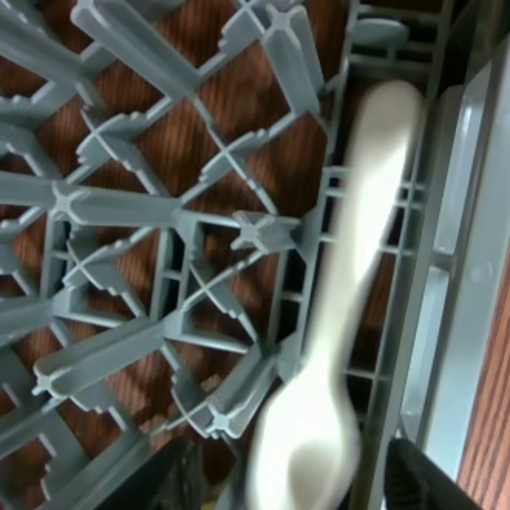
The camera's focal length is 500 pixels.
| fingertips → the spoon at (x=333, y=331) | 110 mm |
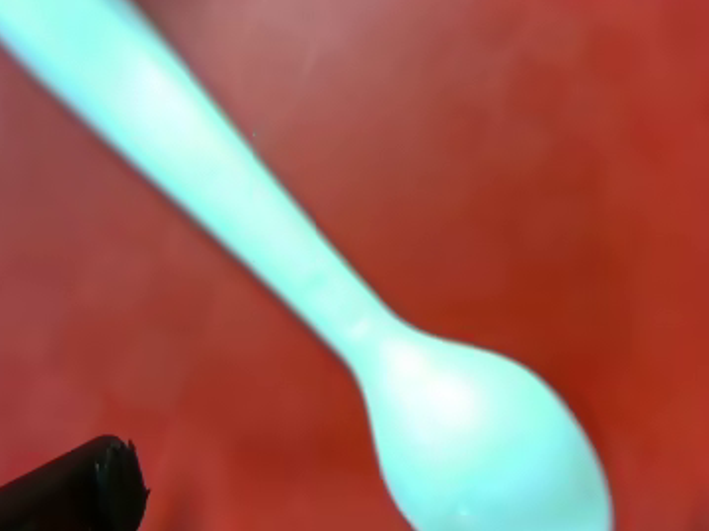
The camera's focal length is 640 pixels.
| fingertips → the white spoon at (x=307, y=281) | 43 mm |
